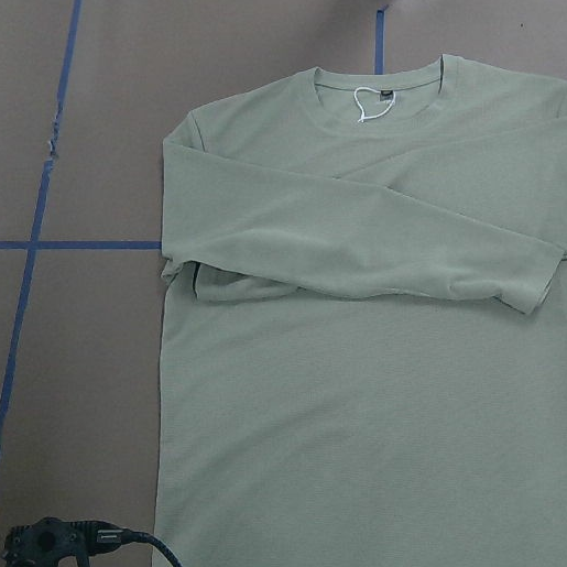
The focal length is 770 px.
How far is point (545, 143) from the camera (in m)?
0.940
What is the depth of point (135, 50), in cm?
99.0
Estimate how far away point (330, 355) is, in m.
0.849
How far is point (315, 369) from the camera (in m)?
0.840
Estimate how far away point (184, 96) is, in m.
0.974
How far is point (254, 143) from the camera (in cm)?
94.2
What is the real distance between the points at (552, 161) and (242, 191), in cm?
37.4
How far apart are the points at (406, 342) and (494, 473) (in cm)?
17.2
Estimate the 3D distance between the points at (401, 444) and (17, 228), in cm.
51.6
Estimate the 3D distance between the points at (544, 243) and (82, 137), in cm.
57.5
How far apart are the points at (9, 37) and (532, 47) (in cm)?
67.7
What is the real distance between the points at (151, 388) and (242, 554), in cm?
20.6
